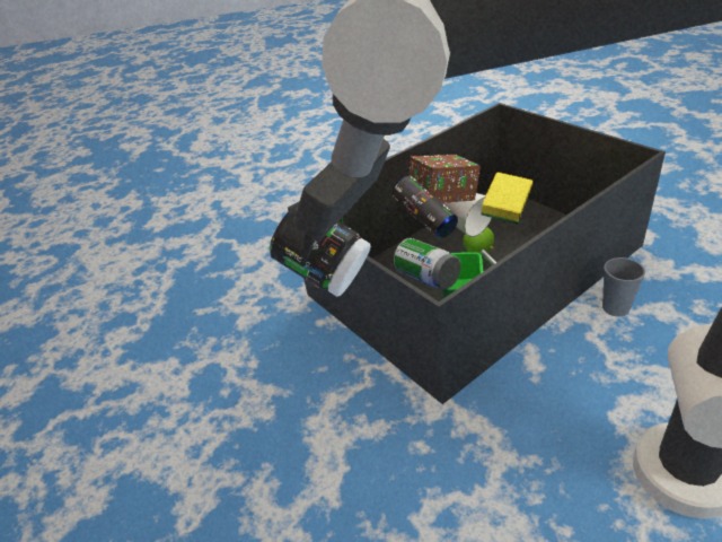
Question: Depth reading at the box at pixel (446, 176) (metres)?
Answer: ~1.069 metres

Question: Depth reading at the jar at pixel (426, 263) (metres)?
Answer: ~1.024 metres

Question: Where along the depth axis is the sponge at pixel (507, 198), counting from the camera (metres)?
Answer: ~1.094 metres

